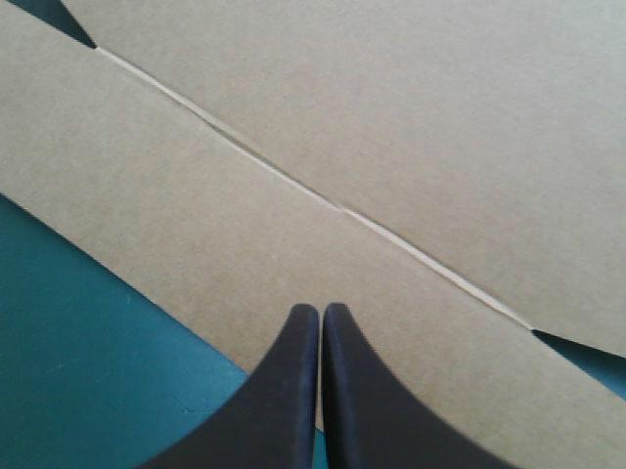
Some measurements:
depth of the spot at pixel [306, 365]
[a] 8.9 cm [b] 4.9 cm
a
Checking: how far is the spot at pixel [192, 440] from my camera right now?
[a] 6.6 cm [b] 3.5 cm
a
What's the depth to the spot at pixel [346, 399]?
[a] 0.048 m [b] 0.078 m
b
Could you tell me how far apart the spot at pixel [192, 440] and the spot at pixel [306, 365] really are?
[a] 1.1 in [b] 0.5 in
a
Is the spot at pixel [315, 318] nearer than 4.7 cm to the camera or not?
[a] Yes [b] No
b
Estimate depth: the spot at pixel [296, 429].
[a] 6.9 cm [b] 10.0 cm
a
